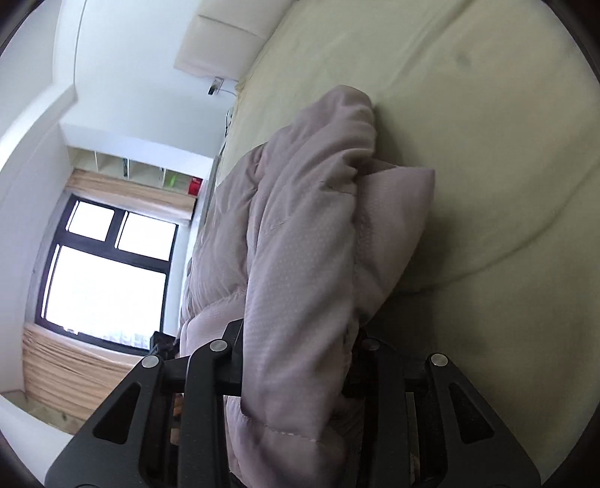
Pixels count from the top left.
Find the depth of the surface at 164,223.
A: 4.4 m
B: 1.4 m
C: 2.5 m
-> C
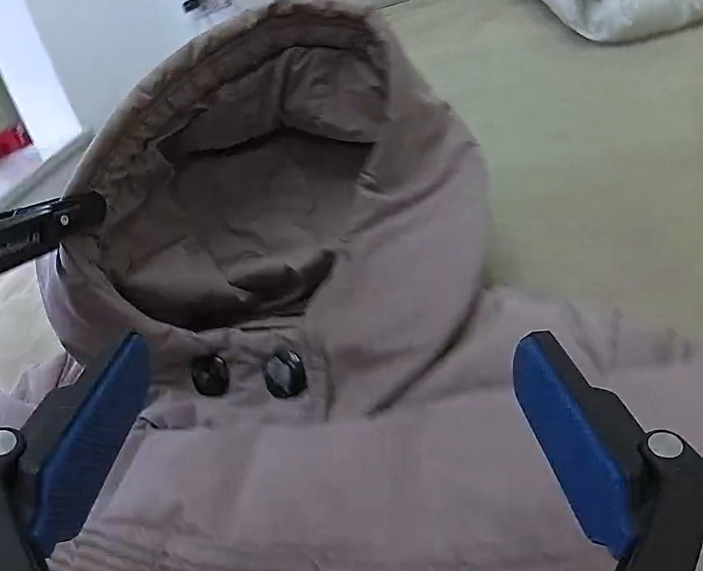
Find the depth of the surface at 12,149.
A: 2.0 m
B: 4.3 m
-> A
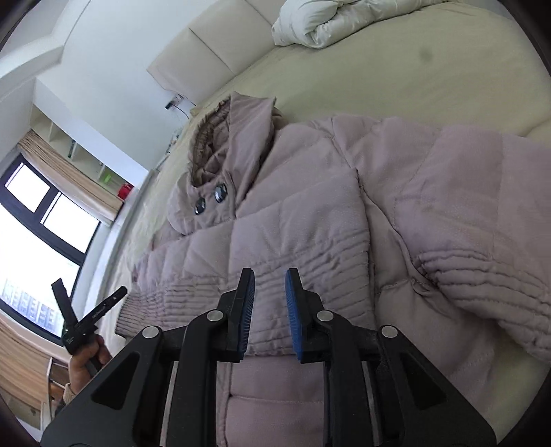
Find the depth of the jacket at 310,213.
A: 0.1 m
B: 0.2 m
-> B
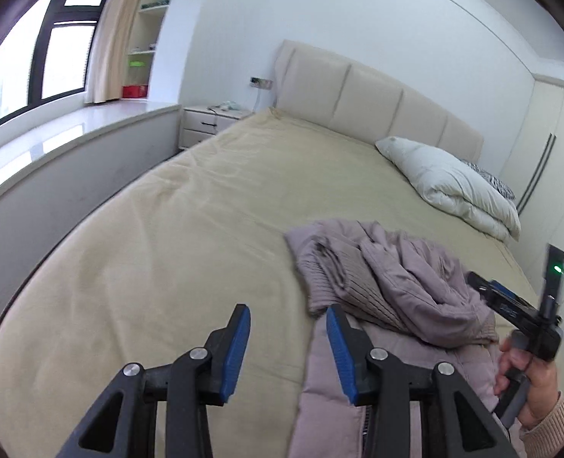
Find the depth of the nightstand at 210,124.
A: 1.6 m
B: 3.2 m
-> A
